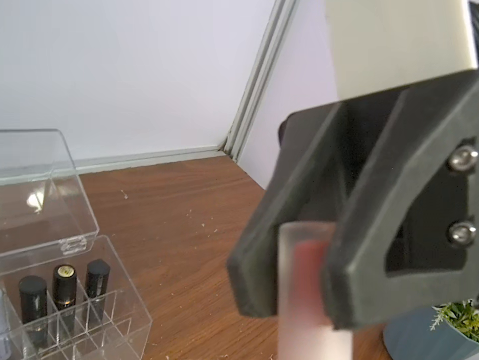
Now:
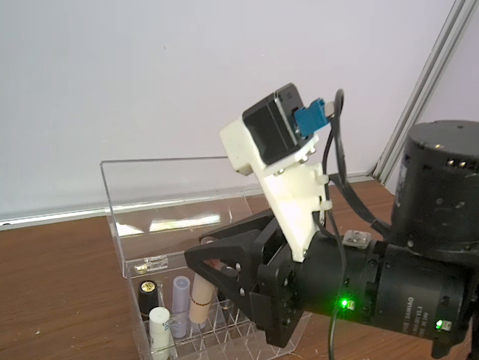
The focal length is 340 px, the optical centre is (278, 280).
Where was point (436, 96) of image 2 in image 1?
[281, 72]
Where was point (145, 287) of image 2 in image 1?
out of view
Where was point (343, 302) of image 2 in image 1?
moved
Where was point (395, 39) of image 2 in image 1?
[234, 4]
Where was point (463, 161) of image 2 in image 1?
moved
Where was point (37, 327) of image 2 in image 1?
out of view
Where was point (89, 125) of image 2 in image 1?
out of view
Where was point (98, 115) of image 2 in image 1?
out of view
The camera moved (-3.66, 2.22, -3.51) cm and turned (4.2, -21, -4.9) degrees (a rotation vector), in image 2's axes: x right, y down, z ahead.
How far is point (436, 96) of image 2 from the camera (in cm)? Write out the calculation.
In image 1: (281, 72)
Lens distortion: small, but non-square pixels can throw off triangulation
Estimated depth ~ 68.9 cm
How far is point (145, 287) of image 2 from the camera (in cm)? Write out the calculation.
In image 1: out of view, so can't triangulate
Estimated depth ~ 35.0 cm
